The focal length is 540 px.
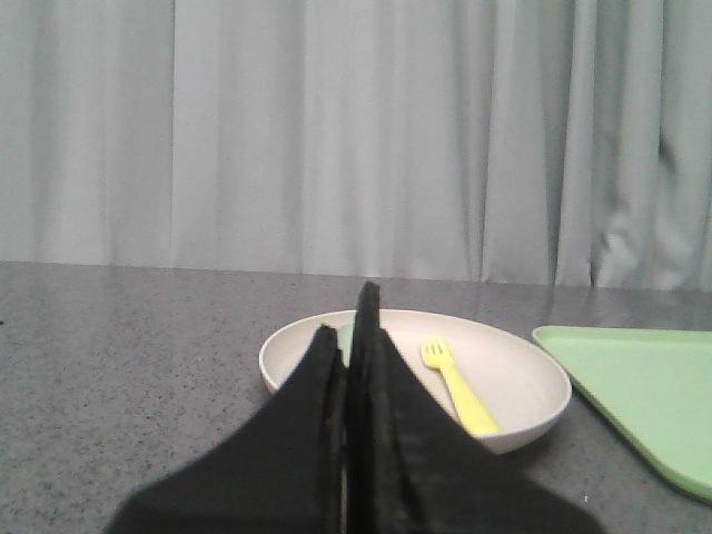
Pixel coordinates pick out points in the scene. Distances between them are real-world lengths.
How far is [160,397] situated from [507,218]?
53.7cm

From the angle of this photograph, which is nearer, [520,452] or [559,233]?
[520,452]

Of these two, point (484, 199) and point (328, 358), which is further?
point (484, 199)

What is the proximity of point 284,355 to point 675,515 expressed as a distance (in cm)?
27.2

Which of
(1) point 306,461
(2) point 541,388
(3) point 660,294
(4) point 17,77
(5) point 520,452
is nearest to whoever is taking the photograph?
(1) point 306,461

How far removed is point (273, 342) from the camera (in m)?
0.427

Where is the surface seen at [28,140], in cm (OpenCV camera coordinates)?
(-43.6, -13.5, 73.0)

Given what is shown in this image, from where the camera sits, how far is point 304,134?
74.8 cm

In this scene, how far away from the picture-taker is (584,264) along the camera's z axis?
797mm

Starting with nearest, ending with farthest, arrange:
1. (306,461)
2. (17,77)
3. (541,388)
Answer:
1. (306,461)
2. (541,388)
3. (17,77)

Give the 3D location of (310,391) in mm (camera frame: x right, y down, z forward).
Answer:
(-7, 24, 87)

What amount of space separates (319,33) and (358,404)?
0.694 meters

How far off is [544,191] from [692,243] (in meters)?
0.237

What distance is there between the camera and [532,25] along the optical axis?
0.716m

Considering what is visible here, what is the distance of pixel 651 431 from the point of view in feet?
1.228

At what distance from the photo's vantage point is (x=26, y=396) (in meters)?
0.383

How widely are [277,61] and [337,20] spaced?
0.096 metres

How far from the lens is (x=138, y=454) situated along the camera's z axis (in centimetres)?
32.1

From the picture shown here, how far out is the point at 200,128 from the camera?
0.732 m

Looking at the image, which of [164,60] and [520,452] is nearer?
[520,452]

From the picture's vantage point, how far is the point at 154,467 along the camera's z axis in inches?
12.16

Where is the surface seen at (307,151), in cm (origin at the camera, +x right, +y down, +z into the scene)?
(-6.8, -12.5, 75.3)

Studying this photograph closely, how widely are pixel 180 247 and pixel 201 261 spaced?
35 mm
